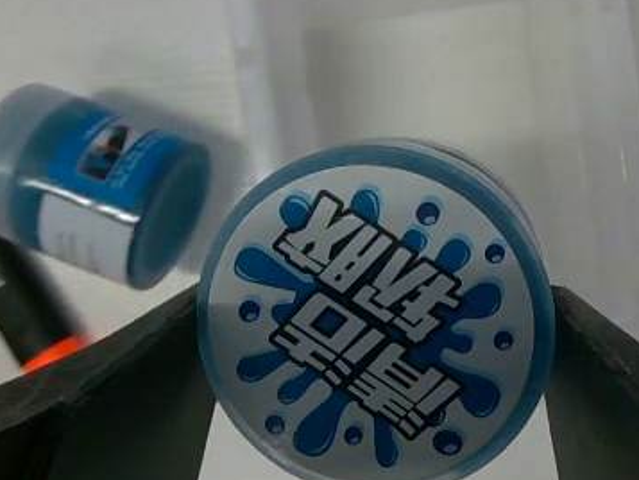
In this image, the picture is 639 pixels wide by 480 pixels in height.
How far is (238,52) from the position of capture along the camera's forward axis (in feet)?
0.783

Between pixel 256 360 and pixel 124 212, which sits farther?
pixel 124 212

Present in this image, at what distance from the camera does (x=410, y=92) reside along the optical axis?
0.989 feet

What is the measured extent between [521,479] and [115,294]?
0.658 feet

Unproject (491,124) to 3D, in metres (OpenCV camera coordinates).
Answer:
(0.075, -0.050, 0.297)

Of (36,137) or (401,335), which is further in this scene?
(36,137)

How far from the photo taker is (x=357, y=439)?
124mm

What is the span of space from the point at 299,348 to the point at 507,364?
3.6cm

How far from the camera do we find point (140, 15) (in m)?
0.321

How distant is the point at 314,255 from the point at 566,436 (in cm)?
5.1

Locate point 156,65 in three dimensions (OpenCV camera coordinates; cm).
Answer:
(-7.2, -7.8, 32.1)

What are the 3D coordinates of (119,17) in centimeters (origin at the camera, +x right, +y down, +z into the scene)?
(-8.9, -10.0, 32.2)

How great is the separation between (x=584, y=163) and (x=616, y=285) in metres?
0.041

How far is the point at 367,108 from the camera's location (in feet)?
1.000

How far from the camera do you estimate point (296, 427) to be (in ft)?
0.415

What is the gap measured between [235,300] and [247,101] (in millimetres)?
128

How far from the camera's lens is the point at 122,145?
10.62 inches

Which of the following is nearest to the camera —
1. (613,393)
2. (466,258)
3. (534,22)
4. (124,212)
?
(613,393)

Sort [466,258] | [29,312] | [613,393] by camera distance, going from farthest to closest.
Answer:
[29,312] > [466,258] > [613,393]

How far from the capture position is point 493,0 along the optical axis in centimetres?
28.9

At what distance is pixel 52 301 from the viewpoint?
333mm

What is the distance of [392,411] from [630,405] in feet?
0.161

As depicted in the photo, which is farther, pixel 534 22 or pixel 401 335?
pixel 534 22
